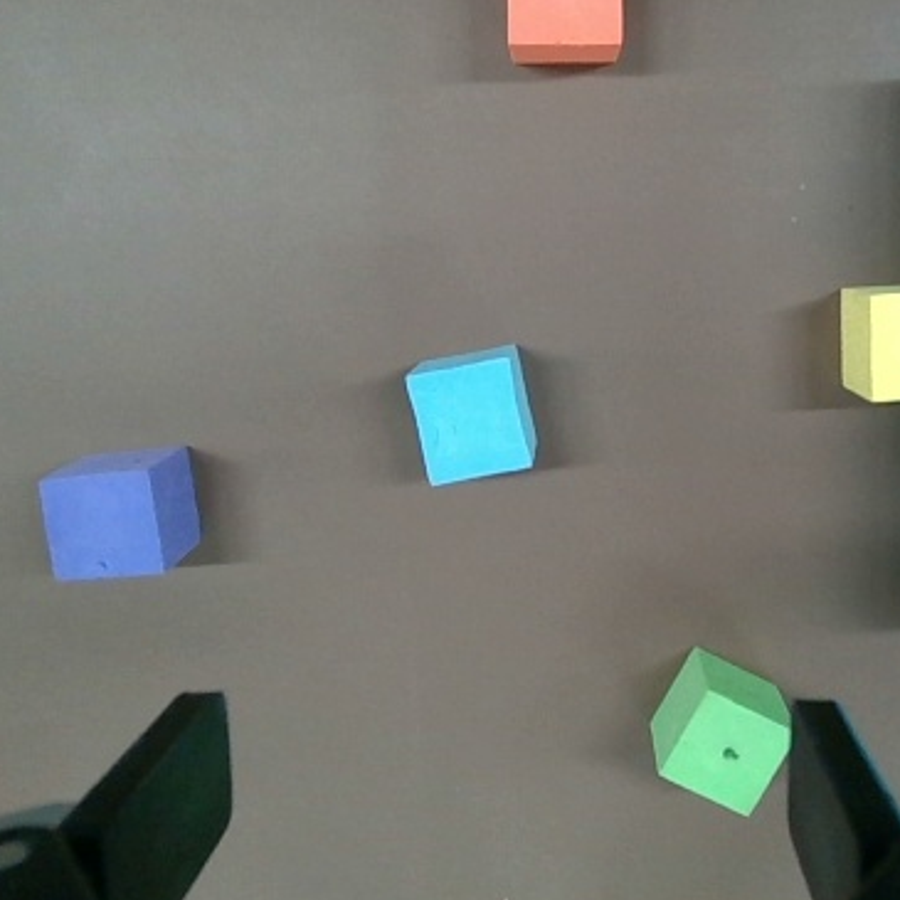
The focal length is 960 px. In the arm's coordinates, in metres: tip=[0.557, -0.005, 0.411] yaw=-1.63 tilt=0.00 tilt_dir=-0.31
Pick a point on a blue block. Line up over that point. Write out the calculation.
Blue block: pixel (467, 400)
Spot straight below the gripper: (556, 393)
Error right in the picture ~ -0.047 m
Error up in the picture ~ 0.005 m
Picture right, in the arm's axes = (cos(yaw), sin(yaw)) = (cos(-1.63), sin(-1.63)) = (-0.059, -0.998)
Picture up, in the arm's axes = (-sin(yaw), cos(yaw)) = (0.998, -0.059)
Move = error right * picture right + error up * picture up = -0.047 * (-0.059, -0.998) + 0.005 * (0.998, -0.059) = (0.008, 0.047) m
Goal = tip + move = (0.557, -0.005) + (0.008, 0.047) = (0.565, 0.042) m
Distance to move = sqrt(0.008**2 + 0.047**2) = 0.048 m
Already lined up (within 0.02 m)? 0.048 >= 0.02, so no
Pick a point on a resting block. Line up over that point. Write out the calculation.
Resting block: pixel (718, 726)
Spot straight below the gripper: (556, 393)
Error right in the picture ~ 0.090 m
Error up in the picture ~ -0.187 m
Picture right, in the arm's axes = (cos(yaw), sin(yaw)) = (cos(-1.63), sin(-1.63)) = (-0.059, -0.998)
Picture up, in the arm's axes = (-sin(yaw), cos(yaw)) = (0.998, -0.059)
Move = error right * picture right + error up * picture up = 0.090 * (-0.059, -0.998) + (-0.187) * (0.998, -0.059) = (-0.192, -0.079) m
Goal = tip + move = (0.557, -0.005) + (-0.192, -0.079) = (0.365, -0.084) m
Distance to move = sqrt((-0.192)**2 + (-0.079)**2) = 0.208 m
Already lined up (within 0.02 m)? 0.208 >= 0.02, so no
